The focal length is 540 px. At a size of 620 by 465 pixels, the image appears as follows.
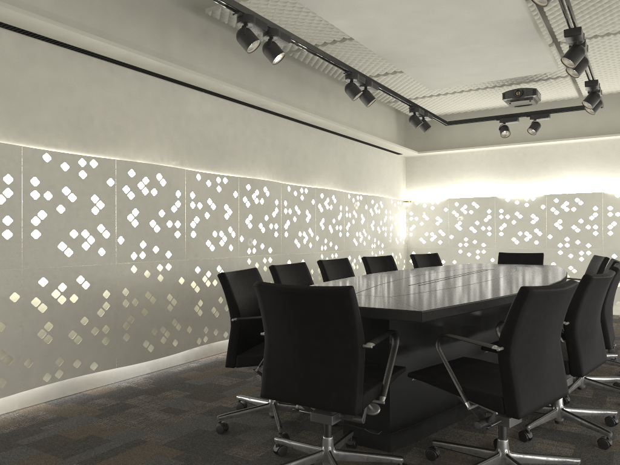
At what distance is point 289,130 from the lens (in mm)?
5096

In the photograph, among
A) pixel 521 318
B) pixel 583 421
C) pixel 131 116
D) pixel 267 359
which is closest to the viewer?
pixel 521 318

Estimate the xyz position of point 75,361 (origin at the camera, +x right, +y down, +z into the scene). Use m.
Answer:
(-1.38, 0.76, 3.18)

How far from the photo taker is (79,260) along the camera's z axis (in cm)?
311

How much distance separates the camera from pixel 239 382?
338 cm

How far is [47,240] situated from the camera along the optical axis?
2956 mm

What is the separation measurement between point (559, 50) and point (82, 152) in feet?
14.3

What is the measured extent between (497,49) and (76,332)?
3.19m

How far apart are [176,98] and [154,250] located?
1.11 m

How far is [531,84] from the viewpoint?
5.60m

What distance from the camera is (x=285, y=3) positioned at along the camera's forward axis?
362 centimetres

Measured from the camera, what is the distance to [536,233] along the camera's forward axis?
21.3ft

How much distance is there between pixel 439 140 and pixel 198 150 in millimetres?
4192

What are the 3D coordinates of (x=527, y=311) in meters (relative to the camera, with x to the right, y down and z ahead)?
(0.73, 0.26, 1.80)

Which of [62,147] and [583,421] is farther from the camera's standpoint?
[62,147]

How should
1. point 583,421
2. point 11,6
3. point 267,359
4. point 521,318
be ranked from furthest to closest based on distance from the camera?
1. point 11,6
2. point 583,421
3. point 267,359
4. point 521,318

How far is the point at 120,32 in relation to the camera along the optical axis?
136 inches

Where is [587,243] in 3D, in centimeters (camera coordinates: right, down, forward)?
(321, 13, 622)

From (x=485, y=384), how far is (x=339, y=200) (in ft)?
12.9

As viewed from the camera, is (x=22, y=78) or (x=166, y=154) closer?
(x=22, y=78)

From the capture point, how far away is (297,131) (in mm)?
5213

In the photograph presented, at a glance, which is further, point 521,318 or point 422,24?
point 422,24

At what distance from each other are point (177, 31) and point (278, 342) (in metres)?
2.77
